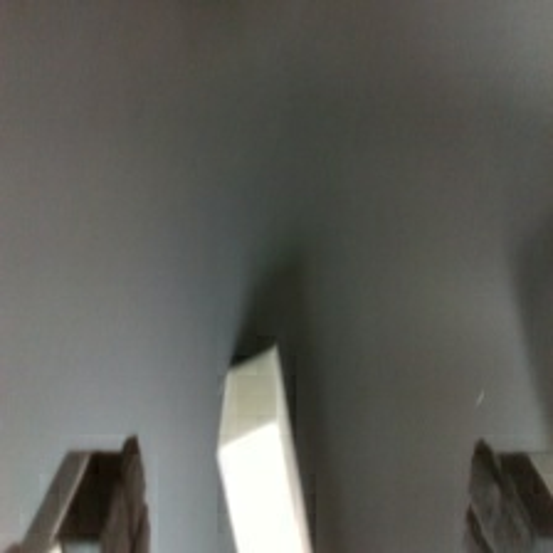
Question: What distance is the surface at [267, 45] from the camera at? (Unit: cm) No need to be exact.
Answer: I'd say 14 centimetres.

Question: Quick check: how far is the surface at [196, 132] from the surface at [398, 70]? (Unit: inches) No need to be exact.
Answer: About 3 inches.

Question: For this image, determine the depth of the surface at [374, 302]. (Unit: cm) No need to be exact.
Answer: I'd estimate 16 centimetres.

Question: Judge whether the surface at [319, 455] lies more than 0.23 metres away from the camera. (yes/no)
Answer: No

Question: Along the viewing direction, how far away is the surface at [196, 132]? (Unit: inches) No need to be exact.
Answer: Looks like 6 inches.

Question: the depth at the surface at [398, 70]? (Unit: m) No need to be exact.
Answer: Its depth is about 0.14 metres.

